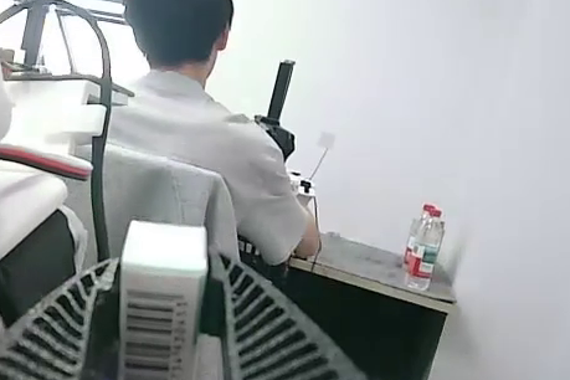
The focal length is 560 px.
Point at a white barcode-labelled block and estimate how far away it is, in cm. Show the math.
Location: (158, 352)
Opposite edges: (120, 347), (195, 349)
Size in pixels = √((195 − 120)² + (349 − 347)²) = 75 px
Real size ≈ 1.8 cm
Distance = focal length × real size ÷ size in pixels = 560 × 1.8 ÷ 75 = 13.4 cm
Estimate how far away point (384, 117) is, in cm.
185.0
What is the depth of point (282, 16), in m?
1.946
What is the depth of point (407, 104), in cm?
182.0
